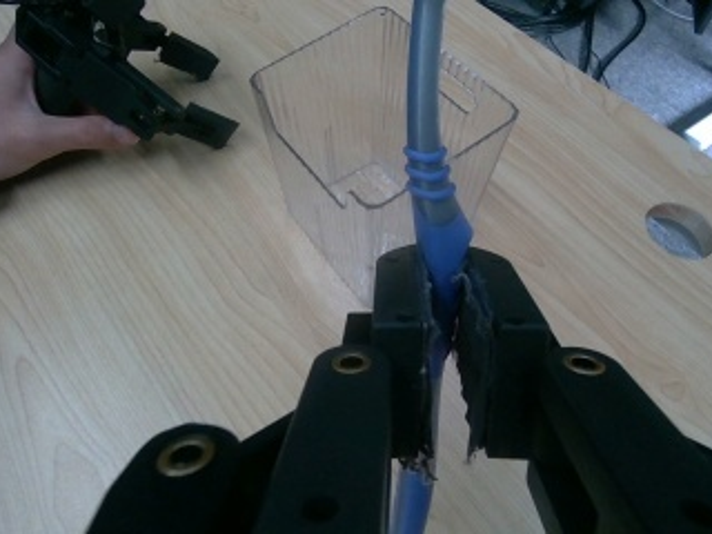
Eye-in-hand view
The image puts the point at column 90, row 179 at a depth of 356 mm.
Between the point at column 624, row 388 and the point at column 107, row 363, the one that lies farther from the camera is the point at column 107, row 363.
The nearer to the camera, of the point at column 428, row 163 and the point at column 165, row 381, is the point at column 428, row 163.
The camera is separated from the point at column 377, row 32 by 281 mm.
